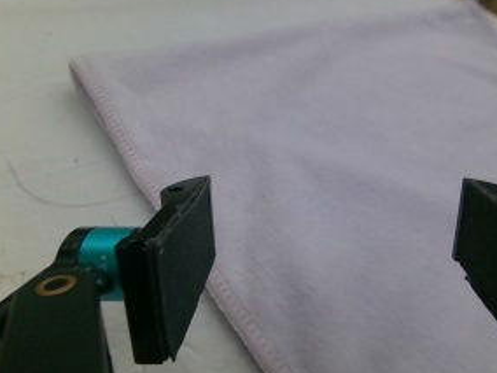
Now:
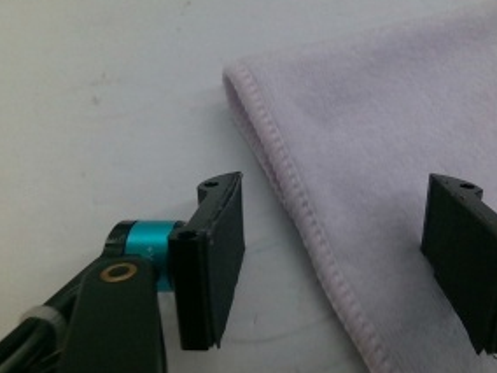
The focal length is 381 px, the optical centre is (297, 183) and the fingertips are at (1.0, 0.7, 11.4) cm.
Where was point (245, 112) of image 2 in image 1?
[91, 98]
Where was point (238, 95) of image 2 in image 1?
[83, 83]
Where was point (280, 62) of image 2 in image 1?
[109, 58]
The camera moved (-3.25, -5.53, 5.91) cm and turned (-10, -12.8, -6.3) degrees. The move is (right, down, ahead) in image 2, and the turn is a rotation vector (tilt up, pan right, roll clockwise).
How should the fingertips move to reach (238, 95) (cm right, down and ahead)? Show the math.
In image 1: (83, 83)
Lens distortion: small
Without the rotation = (83, 83) rotated by (10, 12.8, 6.3) degrees = (189, 2)
Disparity in y = 2 - 95 = -93 px
Pixels from centre = 2 - 183 = -181 px
Depth = (focal length * move down - pixels from centre * move ahead) / disparity = (381 * (-5.53) - (-181) * 5.91) / (-93) = (-2106.93 - (-1069.71)) / (-93) = -1037.22 / (-93) = 11.2 cm
Right of the camera = (x - centre x) * depth / focal length = (238 - 297) * 11.2 / 381 = -1.7 cm
Down from the camera = (y - centre y) * depth / focal length = (95 - 183) * 11.2 / 381 = -2.6 cm
Offset = (right, down, depth) - fingertips = (-1.7, -2.6, 11.2) - (1.0, 0.7, 11.4) = (-2.7, -3.3, -0.2) cm
Between the fingers? no
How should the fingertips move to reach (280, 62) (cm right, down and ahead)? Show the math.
In image 1: (109, 58)
Lens distortion: small
Without the rotation = (109, 58) rotated by (10, 12.8, 6.3) degrees = (214, -23)
Disparity in y = -23 - 62 = -85 px
Pixels from centre = -23 - 183 = -206 px
Depth = (focal length * move down - pixels from centre * move ahead) / disparity = (381 * (-5.53) - (-206) * 5.91) / (-85) = (-2106.93 - (-1217.46)) / (-85) = -889.47 / (-85) = 10.5 cm
Right of the camera = (x - centre x) * depth / focal length = (280 - 297) * 10.5 / 381 = -0.5 cm
Down from the camera = (y - centre y) * depth / focal length = (62 - 183) * 10.5 / 381 = -3.3 cm
Offset = (right, down, depth) - fingertips = (-0.5, -3.3, 10.5) - (1.0, 0.7, 11.4) = (-1.5, -4.0, -0.9) cm
Between the fingers? no
